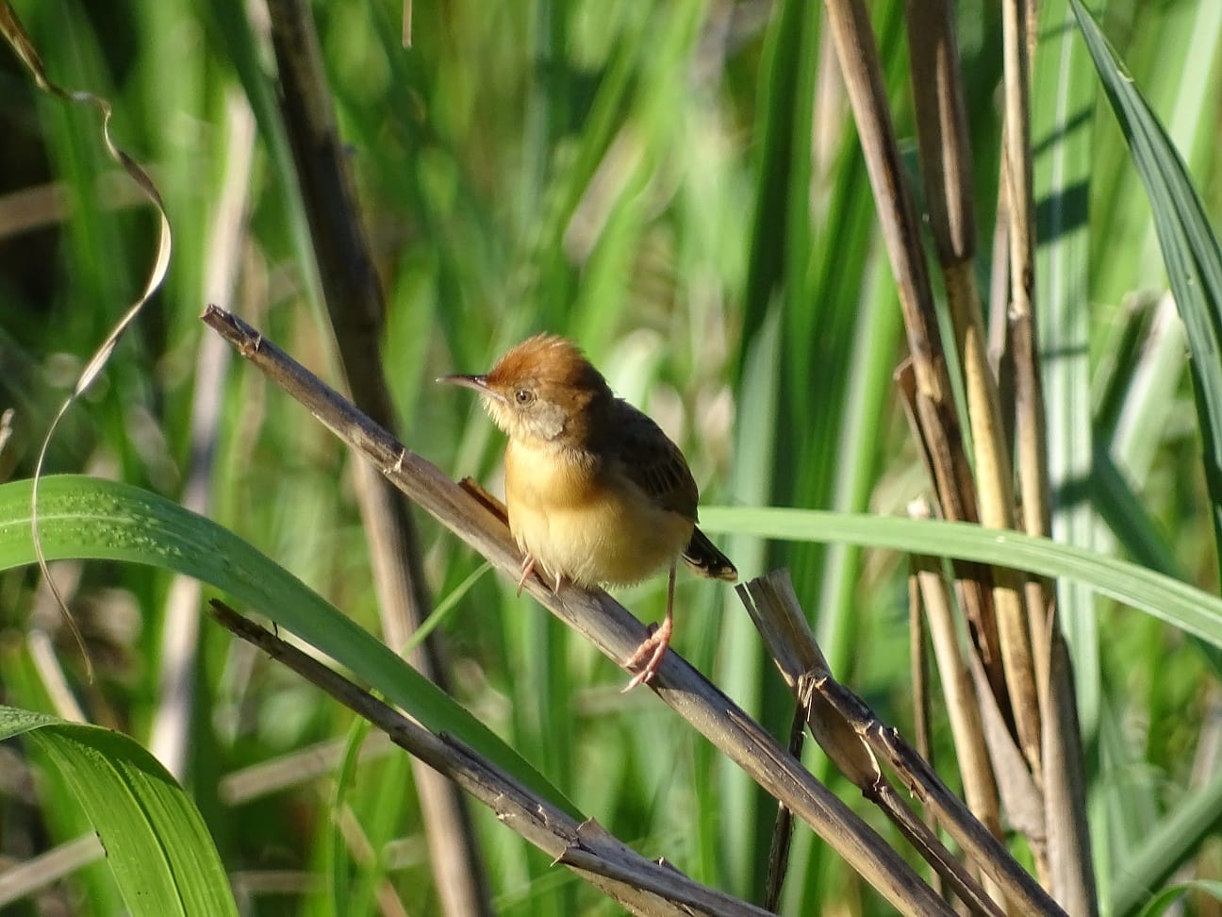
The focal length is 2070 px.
the small bird @ (591,480) width (real) (m)	0.034
the small bird @ (591,480) range from camera (m)	0.388
